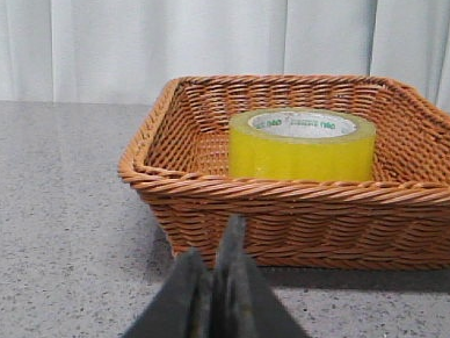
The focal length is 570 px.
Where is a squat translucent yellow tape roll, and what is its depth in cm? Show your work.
Location: (282, 143)
Opposite edges: (230, 141), (374, 147)
Span in the image = √((374 - 230)² + (147 - 141)²) = 144 px
Physical span ≈ 10.4 cm
Depth = focal length · physical span / span in the image = 570 · 10.4 / 144 = 41.2 cm
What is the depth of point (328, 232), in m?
0.320
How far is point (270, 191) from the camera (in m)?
0.297
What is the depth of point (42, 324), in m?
0.292
